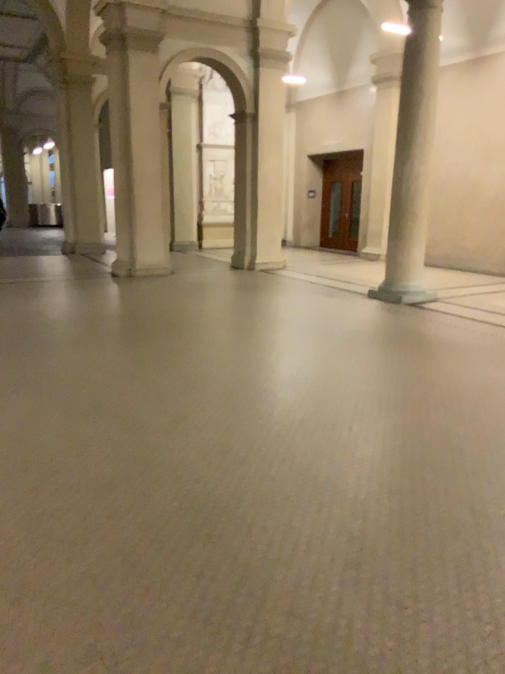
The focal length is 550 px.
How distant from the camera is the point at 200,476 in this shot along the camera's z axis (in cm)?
301

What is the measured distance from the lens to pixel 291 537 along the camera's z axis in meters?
2.48

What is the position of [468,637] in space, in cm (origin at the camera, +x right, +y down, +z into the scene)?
(75, 107, 192)

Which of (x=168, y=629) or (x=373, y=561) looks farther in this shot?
(x=373, y=561)

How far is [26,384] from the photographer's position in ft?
14.5

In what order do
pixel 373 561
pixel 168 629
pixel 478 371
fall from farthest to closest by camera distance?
pixel 478 371 → pixel 373 561 → pixel 168 629

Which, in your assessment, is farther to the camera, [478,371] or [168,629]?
[478,371]

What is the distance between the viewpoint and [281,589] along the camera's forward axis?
2148 millimetres

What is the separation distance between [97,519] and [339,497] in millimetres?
1195

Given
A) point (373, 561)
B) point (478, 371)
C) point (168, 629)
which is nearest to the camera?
point (168, 629)

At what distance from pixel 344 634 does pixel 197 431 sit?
5.96ft

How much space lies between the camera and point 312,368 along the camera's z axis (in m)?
4.87

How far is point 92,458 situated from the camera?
10.5 ft

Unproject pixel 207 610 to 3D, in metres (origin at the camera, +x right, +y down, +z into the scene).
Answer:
(-0.16, 1.04, 2.04)

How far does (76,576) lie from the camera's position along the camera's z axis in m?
2.19

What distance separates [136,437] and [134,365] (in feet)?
4.81

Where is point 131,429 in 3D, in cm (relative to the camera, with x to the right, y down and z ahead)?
(-78, 65, 360)

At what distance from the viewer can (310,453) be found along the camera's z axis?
10.8 ft

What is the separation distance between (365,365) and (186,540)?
9.50 ft

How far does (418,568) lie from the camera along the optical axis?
229 centimetres

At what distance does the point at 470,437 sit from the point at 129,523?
2218 mm

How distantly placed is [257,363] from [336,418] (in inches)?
52.0
